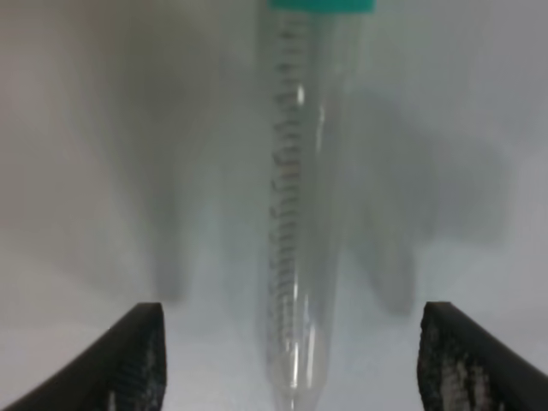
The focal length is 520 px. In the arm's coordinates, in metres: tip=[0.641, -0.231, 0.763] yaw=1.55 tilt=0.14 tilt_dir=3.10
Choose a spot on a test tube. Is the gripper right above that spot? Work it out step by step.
Test tube: pixel (295, 223)
Spot straight below the gripper: (283, 306)
Gap right in the image ≈ 0.003 m
Gap up in the image ≈ 0.023 m
Image right, in the arm's axes = (cos(yaw), sin(yaw)) = (cos(1.55), sin(1.55)) = (0.021, 1.000)
Image up, in the arm's axes = (-sin(yaw), cos(yaw)) = (-1.000, 0.021)
Move = gap right × image right + gap up × image up = 0.003 × (0.021, 1.000) + 0.023 × (-1.000, 0.021) = (-0.023, 0.003) m
Goal = tip + move = (0.641, -0.231) + (-0.023, 0.003) = (0.618, -0.228) m
Distance to move = √((-0.023)² + 0.003²) = 0.023 m
Lined up (within 0.02 m)? 0.023 ≥ 0.02, so no
